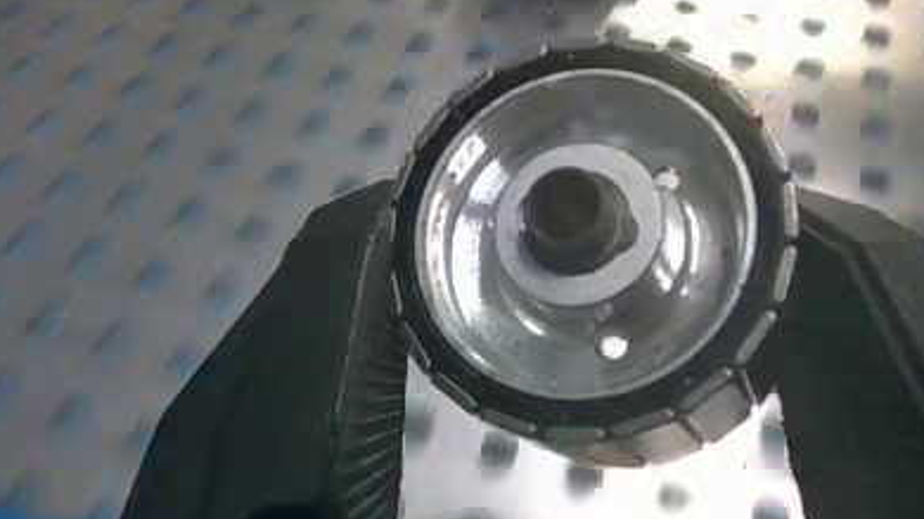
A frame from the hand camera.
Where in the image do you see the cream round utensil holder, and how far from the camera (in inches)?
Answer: not in view
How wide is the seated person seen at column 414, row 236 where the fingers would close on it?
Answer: not found
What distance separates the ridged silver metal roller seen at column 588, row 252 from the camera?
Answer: 3.4 inches
